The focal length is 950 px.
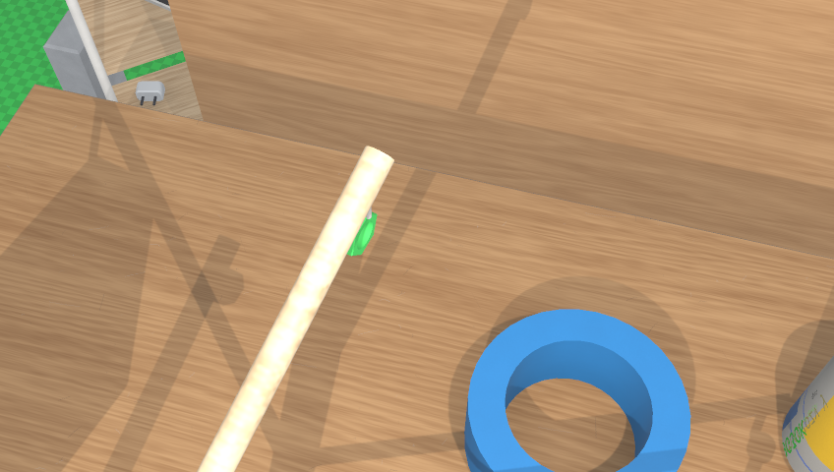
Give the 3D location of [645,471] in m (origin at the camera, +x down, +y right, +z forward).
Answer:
(0.117, 0.113, 0.470)

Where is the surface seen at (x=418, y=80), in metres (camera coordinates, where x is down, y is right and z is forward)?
(-0.143, 0.001, 0.870)

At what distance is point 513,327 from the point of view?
0.514m

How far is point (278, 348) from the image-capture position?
0.243 metres

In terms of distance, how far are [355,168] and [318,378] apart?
1.048 feet

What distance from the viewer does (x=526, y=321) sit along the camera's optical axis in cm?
51.6

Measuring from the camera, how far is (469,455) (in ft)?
1.667

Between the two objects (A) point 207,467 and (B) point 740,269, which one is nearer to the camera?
(A) point 207,467

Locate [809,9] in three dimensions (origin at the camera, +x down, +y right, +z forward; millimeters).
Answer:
(-165, 287, 692)

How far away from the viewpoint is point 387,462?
52.3cm

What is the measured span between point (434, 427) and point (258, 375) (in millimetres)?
304

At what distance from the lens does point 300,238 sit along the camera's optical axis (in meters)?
0.604

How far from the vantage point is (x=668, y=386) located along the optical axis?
0.495 metres

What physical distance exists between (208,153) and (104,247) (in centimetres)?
9.4

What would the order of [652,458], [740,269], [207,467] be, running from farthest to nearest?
1. [740,269]
2. [652,458]
3. [207,467]

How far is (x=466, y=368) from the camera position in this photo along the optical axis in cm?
55.4

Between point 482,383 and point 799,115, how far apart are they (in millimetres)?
435

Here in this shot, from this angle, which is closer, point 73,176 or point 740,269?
point 740,269

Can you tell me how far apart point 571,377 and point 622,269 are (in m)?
0.083

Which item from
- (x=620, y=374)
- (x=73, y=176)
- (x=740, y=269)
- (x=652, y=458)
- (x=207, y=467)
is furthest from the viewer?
(x=73, y=176)

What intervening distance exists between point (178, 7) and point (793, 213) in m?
0.602

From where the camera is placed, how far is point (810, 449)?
0.490 m
